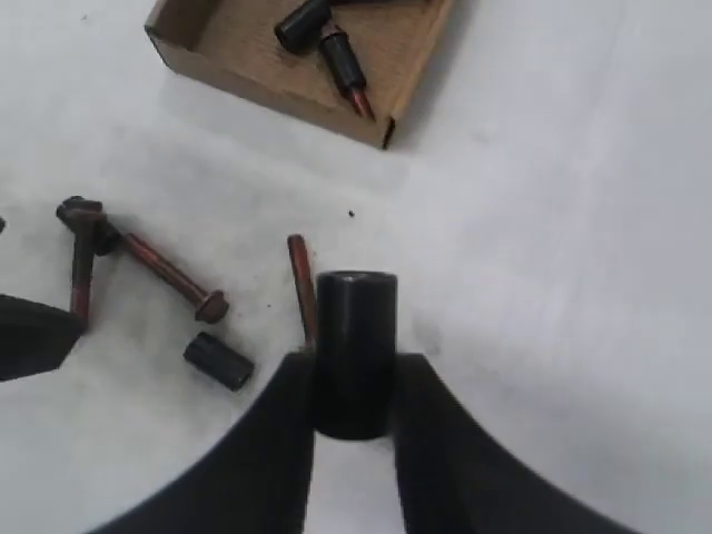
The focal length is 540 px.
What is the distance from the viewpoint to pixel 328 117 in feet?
1.033

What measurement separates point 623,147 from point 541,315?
0.125m

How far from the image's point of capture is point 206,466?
75 millimetres

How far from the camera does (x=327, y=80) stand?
347 millimetres

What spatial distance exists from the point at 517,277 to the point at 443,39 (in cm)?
16.4

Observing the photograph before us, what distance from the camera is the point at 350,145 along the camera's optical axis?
0.338 m

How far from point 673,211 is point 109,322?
0.341m

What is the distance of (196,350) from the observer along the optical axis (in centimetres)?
28.9

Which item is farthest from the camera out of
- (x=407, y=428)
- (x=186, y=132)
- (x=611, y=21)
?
(x=611, y=21)

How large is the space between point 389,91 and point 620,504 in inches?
10.67

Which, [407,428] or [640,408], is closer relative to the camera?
[407,428]

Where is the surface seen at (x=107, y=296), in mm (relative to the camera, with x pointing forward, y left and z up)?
(304, 139, -29)

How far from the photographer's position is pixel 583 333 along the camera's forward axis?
31.9 centimetres

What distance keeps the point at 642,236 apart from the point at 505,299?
0.097m

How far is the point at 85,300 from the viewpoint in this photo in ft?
0.971

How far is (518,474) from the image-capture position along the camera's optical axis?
0.074 meters

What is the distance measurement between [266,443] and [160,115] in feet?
0.963

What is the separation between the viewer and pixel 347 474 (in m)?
0.290

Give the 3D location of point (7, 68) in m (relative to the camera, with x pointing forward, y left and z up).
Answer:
(0.331, 0.211, 0.105)

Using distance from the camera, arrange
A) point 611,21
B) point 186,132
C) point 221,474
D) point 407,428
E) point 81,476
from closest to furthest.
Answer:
1. point 221,474
2. point 407,428
3. point 81,476
4. point 186,132
5. point 611,21

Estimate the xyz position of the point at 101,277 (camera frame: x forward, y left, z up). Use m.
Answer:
(0.307, 0.143, -0.019)

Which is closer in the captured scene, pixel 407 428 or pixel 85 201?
pixel 407 428

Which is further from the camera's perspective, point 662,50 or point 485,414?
point 662,50
